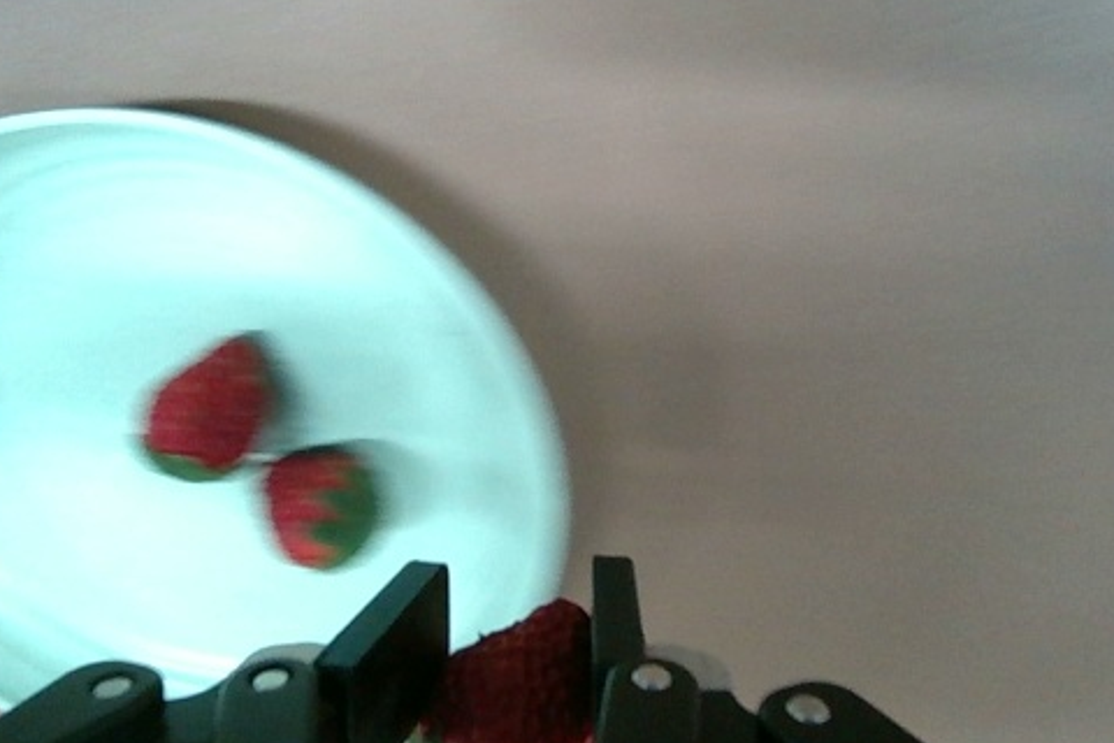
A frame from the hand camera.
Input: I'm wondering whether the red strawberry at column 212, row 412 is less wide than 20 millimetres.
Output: no
